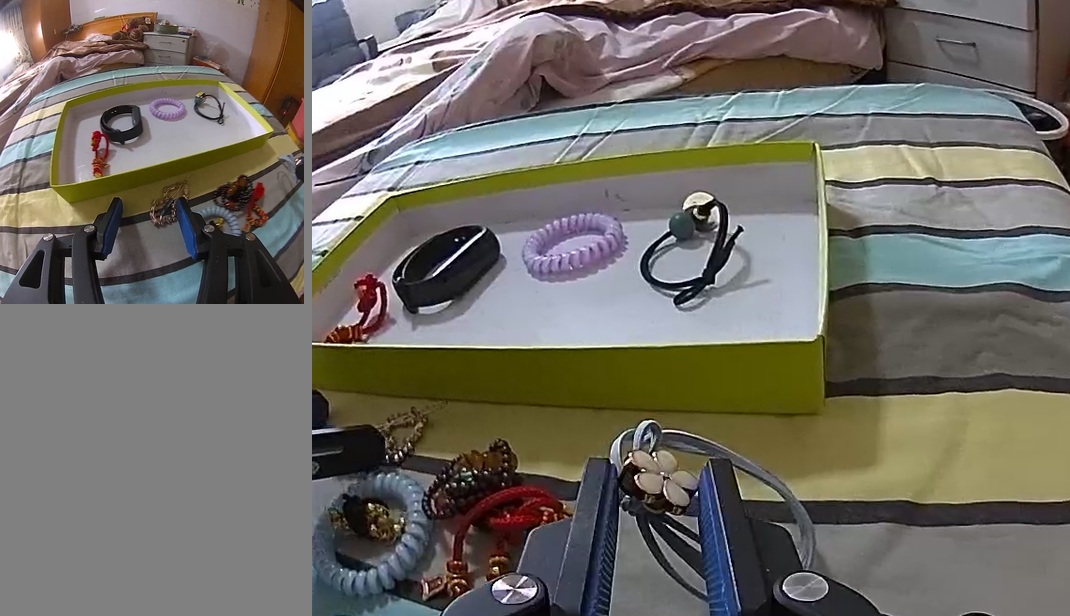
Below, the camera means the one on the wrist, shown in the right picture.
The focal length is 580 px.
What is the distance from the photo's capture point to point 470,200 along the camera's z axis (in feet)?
1.118

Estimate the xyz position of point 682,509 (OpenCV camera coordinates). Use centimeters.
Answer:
(-0.1, 4.2, 11.6)

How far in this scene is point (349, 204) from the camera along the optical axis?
44.8cm

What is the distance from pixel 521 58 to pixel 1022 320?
83.1 centimetres

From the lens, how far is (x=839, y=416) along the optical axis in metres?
0.188

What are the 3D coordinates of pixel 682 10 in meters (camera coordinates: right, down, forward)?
(-0.011, -0.606, 1.066)

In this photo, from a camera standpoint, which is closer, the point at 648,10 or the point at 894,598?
the point at 894,598

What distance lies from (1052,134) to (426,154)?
99.6 cm

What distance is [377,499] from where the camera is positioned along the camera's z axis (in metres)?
0.180

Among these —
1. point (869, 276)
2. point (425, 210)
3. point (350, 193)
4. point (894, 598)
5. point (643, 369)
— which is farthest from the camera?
point (350, 193)

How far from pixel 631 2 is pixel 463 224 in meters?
0.909

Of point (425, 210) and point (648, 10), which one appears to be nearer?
point (425, 210)

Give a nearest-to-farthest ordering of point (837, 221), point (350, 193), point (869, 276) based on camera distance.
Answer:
point (869, 276), point (837, 221), point (350, 193)

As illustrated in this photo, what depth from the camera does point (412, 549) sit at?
163 millimetres

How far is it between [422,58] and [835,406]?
1676 mm

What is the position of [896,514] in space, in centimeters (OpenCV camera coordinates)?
(6.1, 6.0, 15.5)

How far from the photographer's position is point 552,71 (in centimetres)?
88.7

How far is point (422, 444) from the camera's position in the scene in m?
0.209

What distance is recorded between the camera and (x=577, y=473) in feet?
0.618

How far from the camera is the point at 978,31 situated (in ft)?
3.315

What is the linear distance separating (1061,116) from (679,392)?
1105mm

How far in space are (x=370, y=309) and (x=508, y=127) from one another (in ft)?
0.905

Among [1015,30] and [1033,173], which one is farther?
[1015,30]
